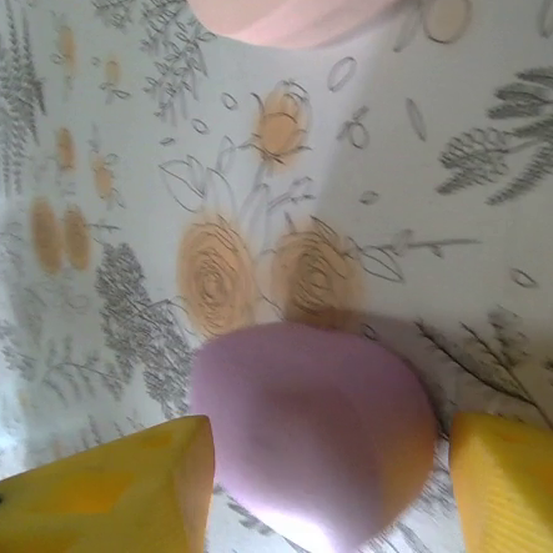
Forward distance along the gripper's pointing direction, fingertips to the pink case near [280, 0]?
Around 0.9 inches forward.

